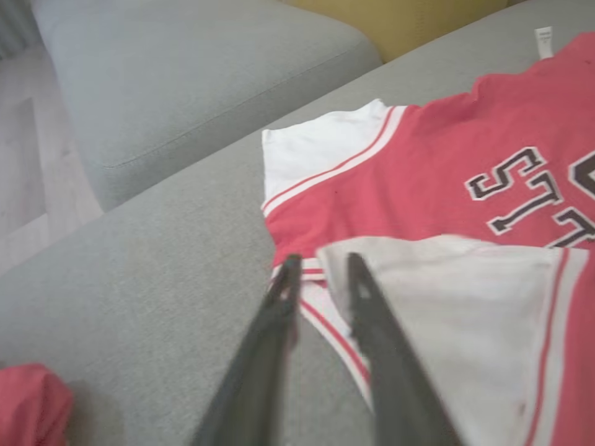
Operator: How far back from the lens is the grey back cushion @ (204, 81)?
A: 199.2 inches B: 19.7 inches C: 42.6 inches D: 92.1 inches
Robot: B: 19.7 inches
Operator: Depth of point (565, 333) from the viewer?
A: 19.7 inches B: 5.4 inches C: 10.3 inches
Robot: B: 5.4 inches
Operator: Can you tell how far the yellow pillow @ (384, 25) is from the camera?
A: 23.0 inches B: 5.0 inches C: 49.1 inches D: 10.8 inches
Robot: A: 23.0 inches
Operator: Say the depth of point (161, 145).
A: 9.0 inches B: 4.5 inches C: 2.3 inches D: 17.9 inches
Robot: D: 17.9 inches
